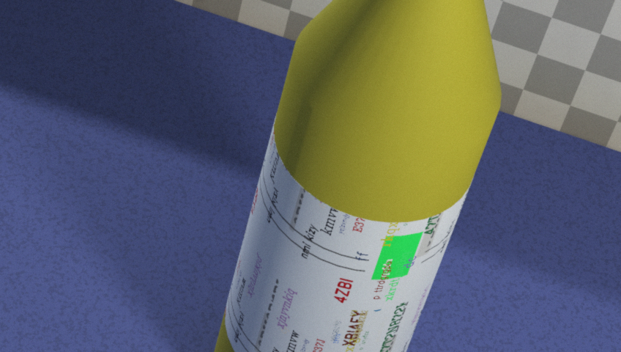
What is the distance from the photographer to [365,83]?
2.062 ft

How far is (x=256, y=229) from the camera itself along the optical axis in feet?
2.31

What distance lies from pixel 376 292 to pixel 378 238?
1.23 inches

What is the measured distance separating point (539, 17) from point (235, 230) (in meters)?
0.20

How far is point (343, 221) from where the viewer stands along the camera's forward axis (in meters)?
0.66

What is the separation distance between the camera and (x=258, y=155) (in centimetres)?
88.0

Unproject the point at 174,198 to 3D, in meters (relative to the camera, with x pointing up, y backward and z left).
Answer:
(-0.010, -0.852, 0.062)

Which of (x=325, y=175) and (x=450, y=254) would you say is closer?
(x=325, y=175)

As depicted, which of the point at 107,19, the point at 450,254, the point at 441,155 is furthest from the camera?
the point at 107,19

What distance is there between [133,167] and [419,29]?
0.27 meters

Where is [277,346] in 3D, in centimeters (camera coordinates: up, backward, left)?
(-6.6, -72.4, 1.3)

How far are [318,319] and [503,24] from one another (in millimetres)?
280

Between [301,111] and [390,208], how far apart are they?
0.05 meters

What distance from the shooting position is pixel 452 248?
0.86 meters

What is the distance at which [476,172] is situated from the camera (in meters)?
0.90

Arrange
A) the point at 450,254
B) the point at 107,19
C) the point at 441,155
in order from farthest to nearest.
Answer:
the point at 107,19 → the point at 450,254 → the point at 441,155

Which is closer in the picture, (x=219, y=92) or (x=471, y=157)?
(x=471, y=157)

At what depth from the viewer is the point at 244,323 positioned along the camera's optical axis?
0.73 m

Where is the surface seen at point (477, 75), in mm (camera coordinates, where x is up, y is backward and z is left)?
(34, -636, -57)

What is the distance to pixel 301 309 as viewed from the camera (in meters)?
0.70

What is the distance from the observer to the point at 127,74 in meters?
0.90

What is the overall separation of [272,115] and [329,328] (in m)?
0.21
